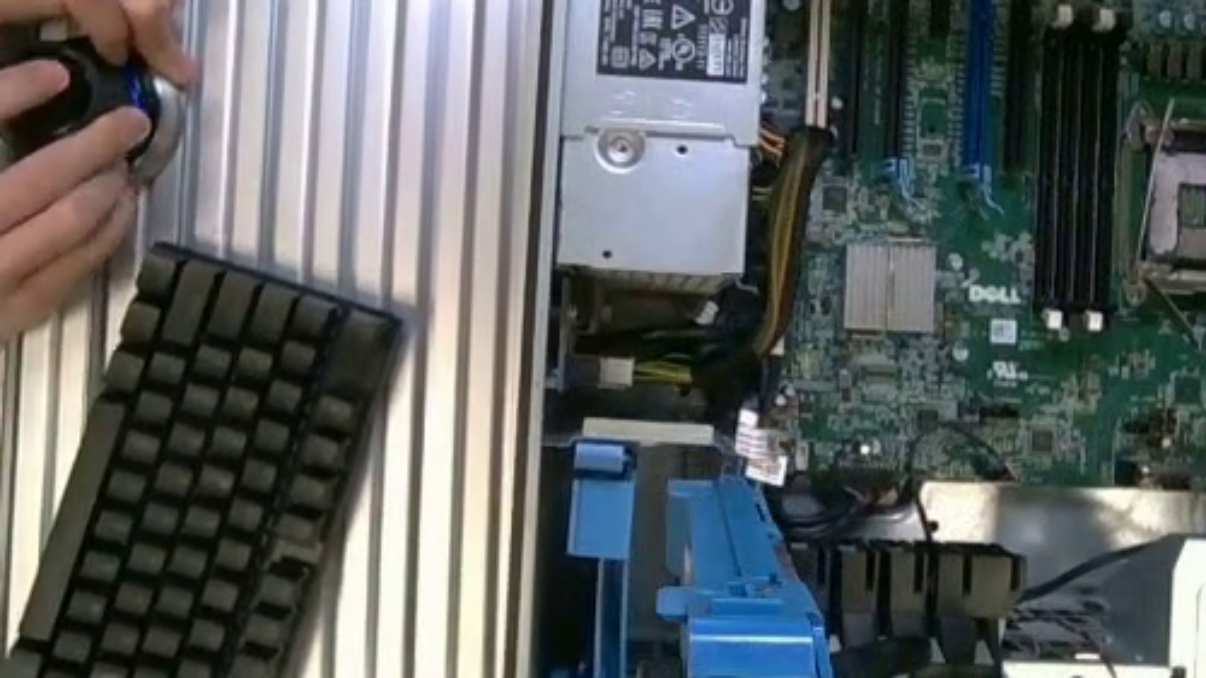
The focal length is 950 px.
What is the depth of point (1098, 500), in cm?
48.6
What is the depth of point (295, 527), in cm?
44.2
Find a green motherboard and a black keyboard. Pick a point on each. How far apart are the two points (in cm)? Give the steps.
Green motherboard: at (1086, 237), depth ≈ 47.5 cm
Black keyboard: at (211, 478), depth ≈ 44.1 cm
Offset in the image plane ≈ 43.9 cm
Depth offset = 47.5 − 44.1 = 3.4 cm
Distance = √(offset in the image plane² + depth offset²) = √(43.9² + 3.4²) = 44.0 cm
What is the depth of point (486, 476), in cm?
48.4
